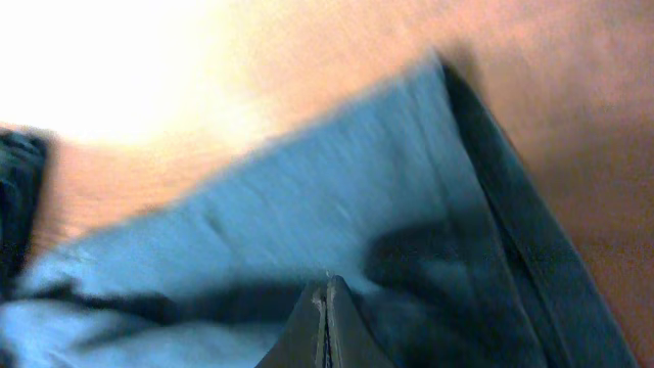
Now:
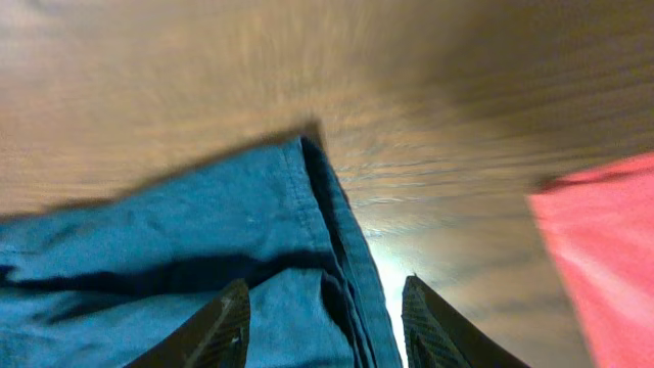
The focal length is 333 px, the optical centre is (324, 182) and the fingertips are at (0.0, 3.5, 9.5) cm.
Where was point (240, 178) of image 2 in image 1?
[335, 144]
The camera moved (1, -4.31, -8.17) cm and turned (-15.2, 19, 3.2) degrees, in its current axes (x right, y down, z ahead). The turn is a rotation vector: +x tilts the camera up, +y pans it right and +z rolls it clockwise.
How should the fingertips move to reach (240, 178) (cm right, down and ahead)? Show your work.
In image 1: (335, 144)
Lens distortion: small
Corrected for the turn = (335, 144) rotated by (15.2, -19, -3.2) degrees = (212, 47)
Parallax in y = 47 - 178 = -131 px
Pixels from centre = 47 - 182 = -135 px
Depth = (focal length * move down - pixels from centre * move ahead) / parallax = (333 * (-4.31) - (-135) * (-8.17)) / (-131) = (-1435.23 - 1102.95) / (-131) = -2538.18 / (-131) = 19.4 cm
Right of the camera = (x - centre x) * depth / focal length = (240 - 324) * 19.4 / 333 = -4.9 cm
Down from the camera = (y - centre y) * depth / focal length = (178 - 182) * 19.4 / 333 = -0.2 cm
From the fingertips = (right, down, depth) - fingertips = (-4.9, -0.2, 19.4) - (0.0, 3.5, 9.5) = (-4.9, -3.7, 9.9) cm
Between the fingers? no
